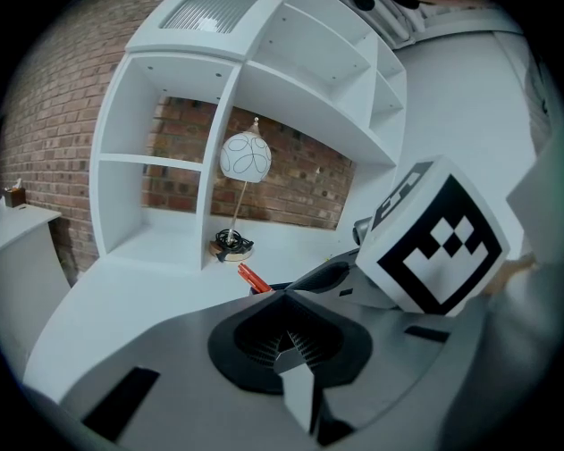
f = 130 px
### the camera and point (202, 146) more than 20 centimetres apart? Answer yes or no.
Yes.

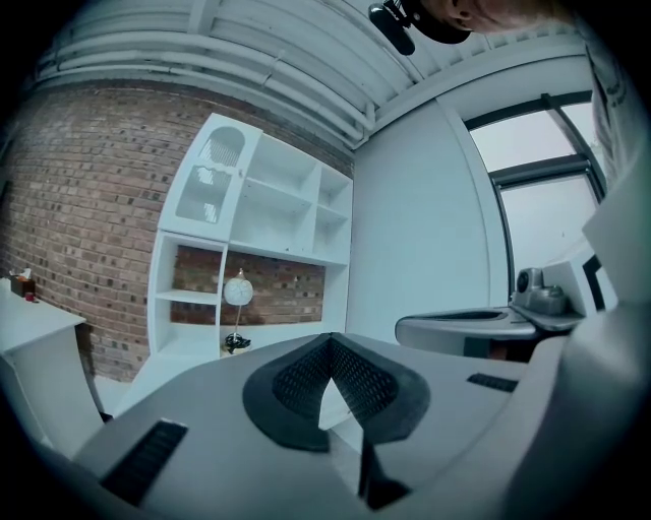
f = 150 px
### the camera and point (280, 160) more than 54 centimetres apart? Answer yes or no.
Yes.

